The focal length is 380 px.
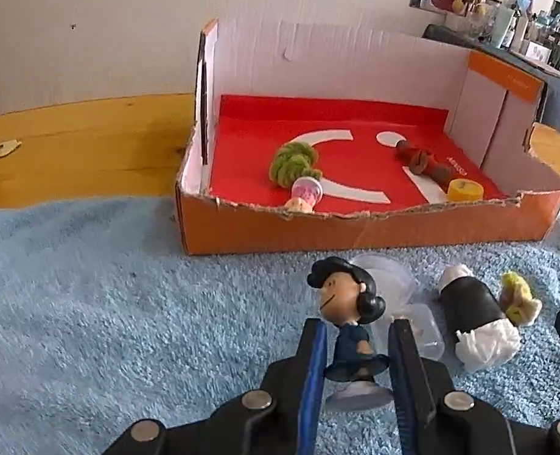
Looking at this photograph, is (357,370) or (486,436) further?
(357,370)

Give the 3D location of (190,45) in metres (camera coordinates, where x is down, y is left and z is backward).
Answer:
(-0.604, 0.328, -1.145)

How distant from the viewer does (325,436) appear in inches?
5.68

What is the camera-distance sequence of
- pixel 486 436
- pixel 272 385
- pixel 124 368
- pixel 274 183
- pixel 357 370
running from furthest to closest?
pixel 274 183
pixel 124 368
pixel 357 370
pixel 272 385
pixel 486 436

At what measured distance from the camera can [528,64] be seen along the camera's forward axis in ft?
2.970

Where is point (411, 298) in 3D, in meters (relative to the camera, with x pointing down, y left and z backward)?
(0.041, -0.074, -0.201)

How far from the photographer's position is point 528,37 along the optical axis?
3.459ft

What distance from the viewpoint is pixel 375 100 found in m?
0.387

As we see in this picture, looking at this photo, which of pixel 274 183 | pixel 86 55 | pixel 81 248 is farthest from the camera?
pixel 86 55

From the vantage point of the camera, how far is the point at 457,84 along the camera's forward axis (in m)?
0.376

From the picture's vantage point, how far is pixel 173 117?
40.4 cm

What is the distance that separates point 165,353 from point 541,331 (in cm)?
21.8

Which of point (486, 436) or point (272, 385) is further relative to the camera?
point (272, 385)

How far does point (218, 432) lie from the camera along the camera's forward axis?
0.222 ft

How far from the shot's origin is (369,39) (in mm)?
347

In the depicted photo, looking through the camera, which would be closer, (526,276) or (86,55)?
(526,276)

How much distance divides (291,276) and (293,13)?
1173 millimetres

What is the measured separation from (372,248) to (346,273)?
9.9 cm

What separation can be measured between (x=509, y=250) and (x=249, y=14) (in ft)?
3.830

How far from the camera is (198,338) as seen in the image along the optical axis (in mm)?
181

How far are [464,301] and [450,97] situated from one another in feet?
0.966

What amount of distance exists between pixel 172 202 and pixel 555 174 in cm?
30.4

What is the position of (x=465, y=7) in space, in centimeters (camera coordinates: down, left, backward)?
(-84.8, -65.4, -110.9)
